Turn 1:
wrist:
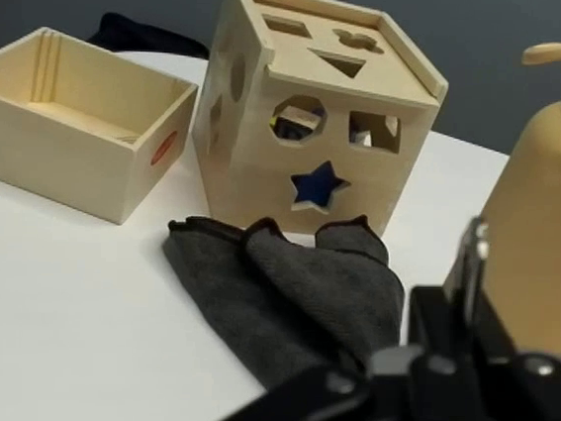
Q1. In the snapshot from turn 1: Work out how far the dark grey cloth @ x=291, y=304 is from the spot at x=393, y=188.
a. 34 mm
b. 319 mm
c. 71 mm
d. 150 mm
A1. d

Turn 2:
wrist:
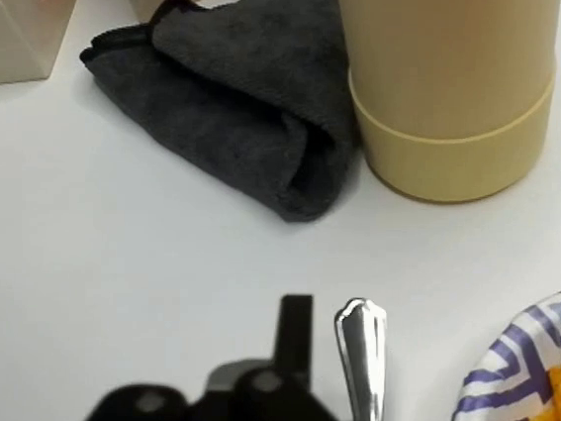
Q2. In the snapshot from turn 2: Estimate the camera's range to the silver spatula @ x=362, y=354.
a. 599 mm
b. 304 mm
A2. b

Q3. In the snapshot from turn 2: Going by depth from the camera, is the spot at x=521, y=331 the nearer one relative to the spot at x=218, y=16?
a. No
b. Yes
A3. b

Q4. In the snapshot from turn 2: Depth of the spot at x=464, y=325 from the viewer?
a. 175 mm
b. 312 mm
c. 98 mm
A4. b

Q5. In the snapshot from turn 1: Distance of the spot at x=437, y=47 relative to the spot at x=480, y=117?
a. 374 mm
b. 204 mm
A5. b

